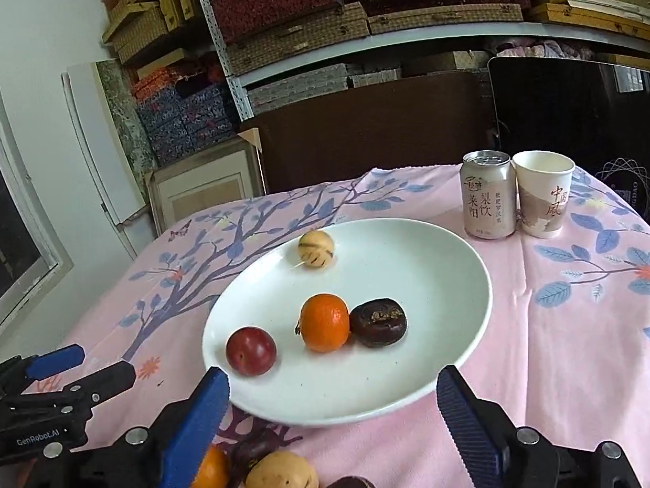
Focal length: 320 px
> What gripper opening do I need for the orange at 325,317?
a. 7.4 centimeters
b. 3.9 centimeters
b
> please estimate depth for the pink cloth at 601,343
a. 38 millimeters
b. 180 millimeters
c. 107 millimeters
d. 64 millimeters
b
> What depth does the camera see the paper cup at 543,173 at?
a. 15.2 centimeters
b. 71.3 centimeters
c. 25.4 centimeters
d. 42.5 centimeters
c
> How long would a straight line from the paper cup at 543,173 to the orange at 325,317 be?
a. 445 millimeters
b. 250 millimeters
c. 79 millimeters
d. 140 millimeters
b
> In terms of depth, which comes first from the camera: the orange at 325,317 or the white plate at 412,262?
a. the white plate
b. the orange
b
